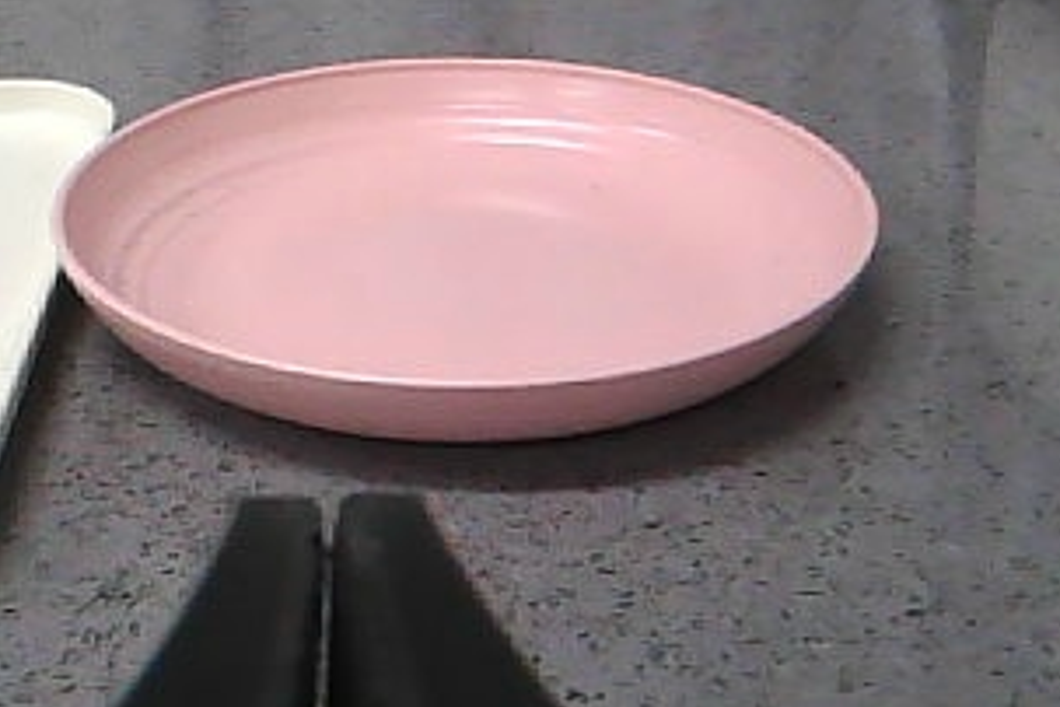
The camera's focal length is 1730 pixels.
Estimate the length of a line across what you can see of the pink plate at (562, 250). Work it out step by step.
Actual span ≈ 18.6 cm
Edges: (61, 250), (869, 250)
Span in pixels = 869 − 61 = 808 px
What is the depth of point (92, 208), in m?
0.436
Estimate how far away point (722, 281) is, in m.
0.418
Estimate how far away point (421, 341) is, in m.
0.401
